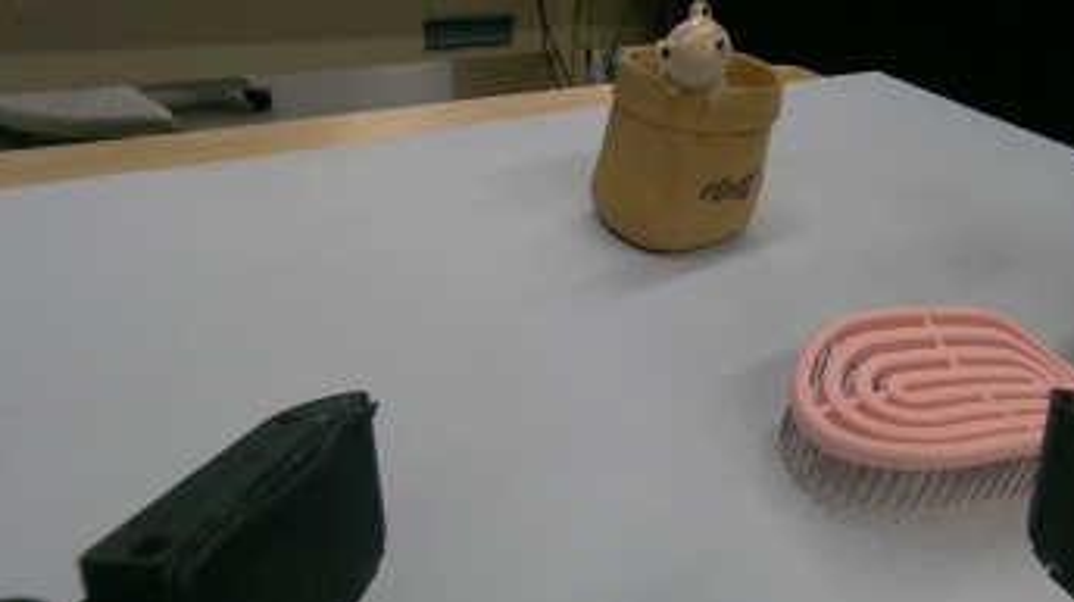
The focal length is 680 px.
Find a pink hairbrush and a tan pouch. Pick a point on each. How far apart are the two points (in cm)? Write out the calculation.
Pink hairbrush: pixel (922, 382), depth ≈ 22.0 cm
Tan pouch: pixel (675, 176), depth ≈ 30.1 cm
Difference across the image ≈ 11.8 cm
Depth difference = 30.1 - 22.0 = 8.1 cm
Distance = √(difference across the image² + depth difference²) = √(11.8² + 8.1²) = 14.3 cm
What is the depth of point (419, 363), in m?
0.243
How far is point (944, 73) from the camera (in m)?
1.346
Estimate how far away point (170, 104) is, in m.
1.767
